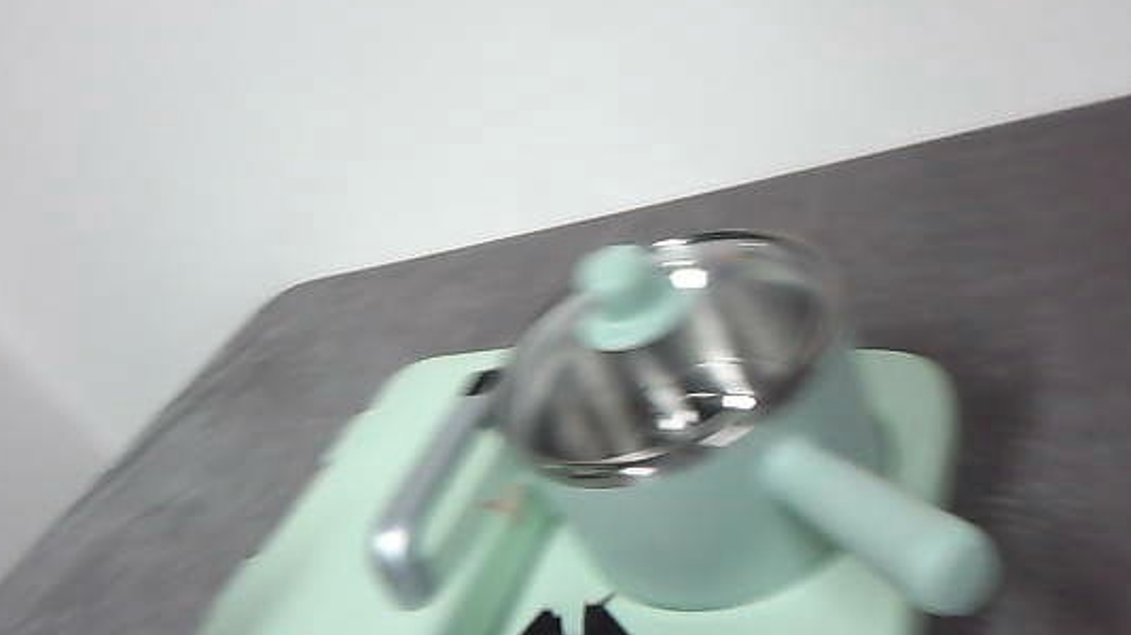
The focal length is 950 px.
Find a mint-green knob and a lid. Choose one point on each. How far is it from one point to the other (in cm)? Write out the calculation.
Mint-green knob: at (638, 303), depth: about 39.1 cm
Lid: at (680, 339), depth: about 40.1 cm
Difference across the image: about 2.3 cm
Depth difference = 40.1 - 39.1 = 1.0 cm
Distance = sqrt(difference across the image^2 + depth difference^2) = sqrt(2.3^2 + 1.0^2) = 2.5 cm
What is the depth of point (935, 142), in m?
0.731
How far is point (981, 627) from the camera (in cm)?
40.9
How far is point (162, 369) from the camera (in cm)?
138.7
